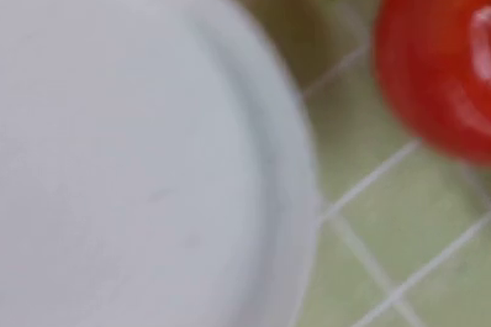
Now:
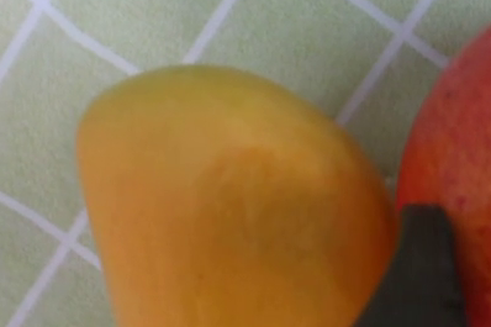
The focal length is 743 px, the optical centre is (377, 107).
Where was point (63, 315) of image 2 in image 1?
out of view
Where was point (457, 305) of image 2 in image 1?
on the gripper
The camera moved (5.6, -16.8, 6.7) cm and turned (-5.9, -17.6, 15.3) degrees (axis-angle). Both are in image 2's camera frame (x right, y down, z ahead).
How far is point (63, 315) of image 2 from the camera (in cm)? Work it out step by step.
In image 1: out of view, so can't triangulate
Depth ≈ 20.5 cm
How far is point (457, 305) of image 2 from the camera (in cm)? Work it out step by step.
In image 1: it moves with the camera, so can't triangulate
Depth ≈ 8.1 cm
